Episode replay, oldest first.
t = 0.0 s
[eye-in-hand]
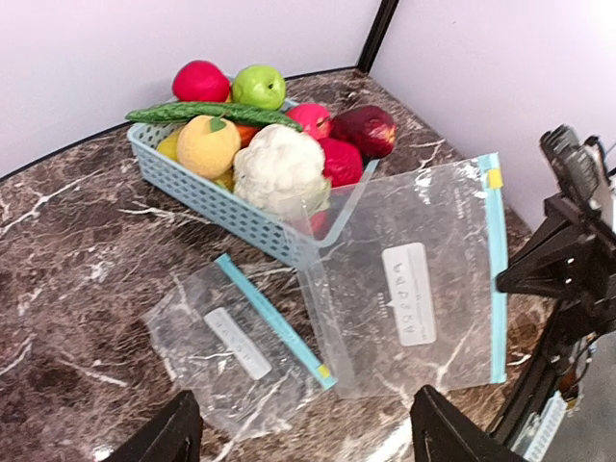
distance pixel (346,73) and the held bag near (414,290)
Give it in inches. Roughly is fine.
~26 inches
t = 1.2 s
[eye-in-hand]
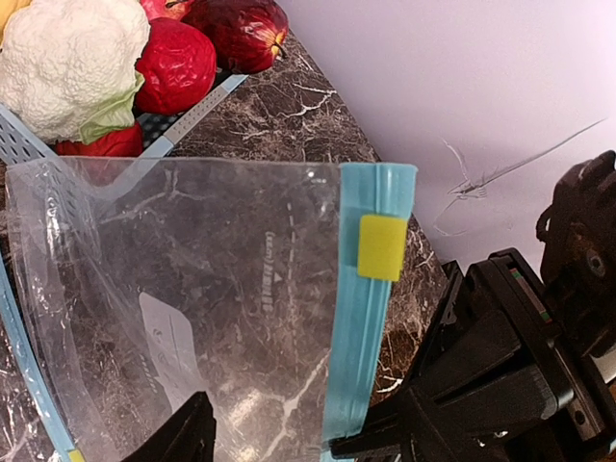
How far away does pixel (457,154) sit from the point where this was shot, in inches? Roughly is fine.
~22 inches
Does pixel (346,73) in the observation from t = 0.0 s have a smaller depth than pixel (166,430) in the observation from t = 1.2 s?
No
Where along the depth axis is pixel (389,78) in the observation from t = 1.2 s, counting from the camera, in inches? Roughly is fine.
~22 inches
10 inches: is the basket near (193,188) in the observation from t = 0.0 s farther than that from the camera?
Yes
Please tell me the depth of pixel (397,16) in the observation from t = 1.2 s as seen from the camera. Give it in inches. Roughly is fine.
~20 inches
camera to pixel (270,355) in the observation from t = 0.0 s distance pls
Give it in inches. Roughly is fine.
~14 inches
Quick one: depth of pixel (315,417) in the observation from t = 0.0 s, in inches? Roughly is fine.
~13 inches
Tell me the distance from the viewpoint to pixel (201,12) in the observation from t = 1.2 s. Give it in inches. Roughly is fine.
~8 inches
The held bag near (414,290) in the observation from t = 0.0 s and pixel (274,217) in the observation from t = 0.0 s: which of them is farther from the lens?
Pixel (274,217) in the observation from t = 0.0 s
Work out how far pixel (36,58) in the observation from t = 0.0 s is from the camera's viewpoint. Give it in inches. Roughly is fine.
~12 inches
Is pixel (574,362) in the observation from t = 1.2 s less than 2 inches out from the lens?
No
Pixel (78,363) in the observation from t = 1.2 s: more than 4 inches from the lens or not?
Yes
